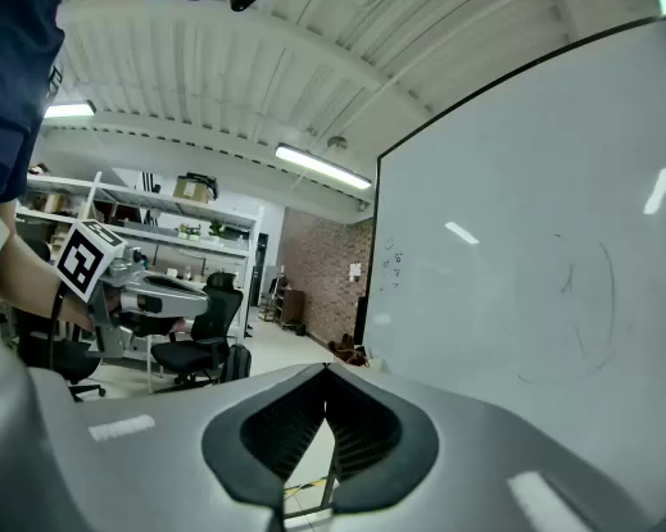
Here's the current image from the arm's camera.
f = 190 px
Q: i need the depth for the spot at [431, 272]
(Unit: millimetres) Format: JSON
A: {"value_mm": 466}
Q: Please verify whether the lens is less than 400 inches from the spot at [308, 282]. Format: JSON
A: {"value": true}
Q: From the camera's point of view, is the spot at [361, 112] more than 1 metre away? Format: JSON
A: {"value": true}
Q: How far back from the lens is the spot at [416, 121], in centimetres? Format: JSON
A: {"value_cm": 137.7}
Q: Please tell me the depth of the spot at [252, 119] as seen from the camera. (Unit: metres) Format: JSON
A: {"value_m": 1.798}
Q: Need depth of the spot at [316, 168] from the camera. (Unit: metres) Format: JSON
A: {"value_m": 1.971}
